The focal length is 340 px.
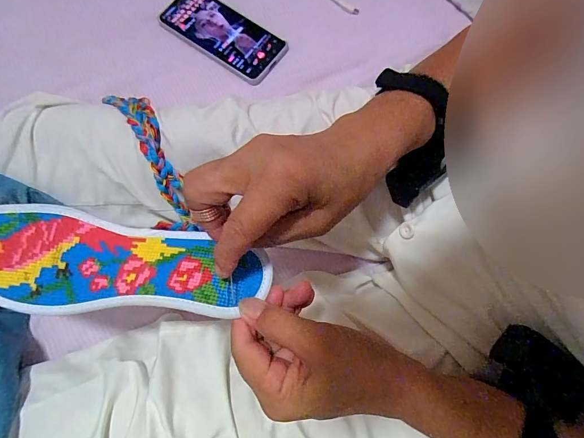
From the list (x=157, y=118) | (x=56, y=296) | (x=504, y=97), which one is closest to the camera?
(x=56, y=296)

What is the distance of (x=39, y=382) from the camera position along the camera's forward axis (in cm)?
29.4

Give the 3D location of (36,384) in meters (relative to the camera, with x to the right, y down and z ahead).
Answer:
(-0.222, 0.145, 0.293)

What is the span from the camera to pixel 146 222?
0.37 m

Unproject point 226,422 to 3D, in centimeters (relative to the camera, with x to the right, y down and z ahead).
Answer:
(-4.7, 14.9, 24.3)

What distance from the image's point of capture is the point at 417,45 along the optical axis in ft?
1.61

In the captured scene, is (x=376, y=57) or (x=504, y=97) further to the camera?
(x=376, y=57)

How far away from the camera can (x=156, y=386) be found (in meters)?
0.26

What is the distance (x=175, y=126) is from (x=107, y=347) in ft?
0.72

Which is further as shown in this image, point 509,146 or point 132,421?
point 509,146

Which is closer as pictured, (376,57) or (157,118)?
(157,118)

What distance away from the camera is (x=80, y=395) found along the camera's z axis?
0.28m

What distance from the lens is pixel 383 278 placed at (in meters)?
0.35

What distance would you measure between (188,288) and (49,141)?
0.24 meters

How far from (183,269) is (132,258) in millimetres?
42

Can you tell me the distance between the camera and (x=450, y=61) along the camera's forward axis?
301 millimetres

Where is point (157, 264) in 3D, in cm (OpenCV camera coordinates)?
(-9.4, 3.2, 24.0)

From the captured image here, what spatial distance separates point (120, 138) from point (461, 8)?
0.49m

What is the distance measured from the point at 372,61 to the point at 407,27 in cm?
7.9

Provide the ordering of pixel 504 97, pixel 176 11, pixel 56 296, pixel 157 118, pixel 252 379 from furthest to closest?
pixel 176 11, pixel 157 118, pixel 504 97, pixel 56 296, pixel 252 379

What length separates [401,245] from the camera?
1.038 ft

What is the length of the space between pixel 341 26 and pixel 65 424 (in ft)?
1.79

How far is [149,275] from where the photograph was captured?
0.774 ft
